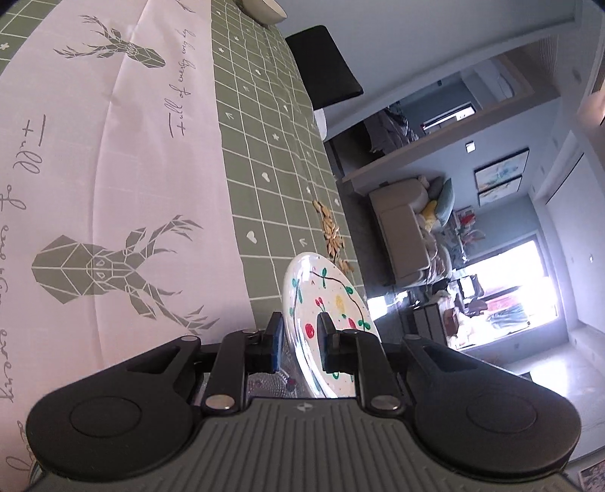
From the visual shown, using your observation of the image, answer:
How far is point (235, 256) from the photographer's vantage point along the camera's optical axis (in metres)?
0.287

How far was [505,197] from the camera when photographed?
136.26 inches

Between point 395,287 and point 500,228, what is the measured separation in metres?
2.606

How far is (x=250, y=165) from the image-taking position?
0.361m

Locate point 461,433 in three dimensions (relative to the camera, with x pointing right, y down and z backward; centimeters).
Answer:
(3.4, 3.8, -4.3)

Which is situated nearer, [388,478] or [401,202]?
[388,478]

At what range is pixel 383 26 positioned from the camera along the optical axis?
89.1cm

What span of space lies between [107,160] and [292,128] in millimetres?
377

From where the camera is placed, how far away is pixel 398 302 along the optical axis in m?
2.762

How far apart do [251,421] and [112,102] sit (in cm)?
30.5

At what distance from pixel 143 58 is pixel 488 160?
311.1 centimetres

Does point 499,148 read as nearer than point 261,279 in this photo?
No

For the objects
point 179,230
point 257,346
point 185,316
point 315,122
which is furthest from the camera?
point 315,122

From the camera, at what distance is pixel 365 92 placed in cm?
131.8

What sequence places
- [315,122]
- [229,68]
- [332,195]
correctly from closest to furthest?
[229,68] → [332,195] → [315,122]

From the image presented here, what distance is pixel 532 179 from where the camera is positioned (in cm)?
293.2

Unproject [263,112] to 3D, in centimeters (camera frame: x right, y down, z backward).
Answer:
(-6.7, -23.9, -43.9)

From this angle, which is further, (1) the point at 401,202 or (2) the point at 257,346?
(1) the point at 401,202

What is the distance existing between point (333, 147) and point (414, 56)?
176.0cm

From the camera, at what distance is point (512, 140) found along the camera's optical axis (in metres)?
2.002

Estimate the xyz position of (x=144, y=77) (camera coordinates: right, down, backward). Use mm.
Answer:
(-189, -209, -250)

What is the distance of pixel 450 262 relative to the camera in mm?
3273

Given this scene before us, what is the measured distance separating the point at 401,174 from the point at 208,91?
240.3 cm
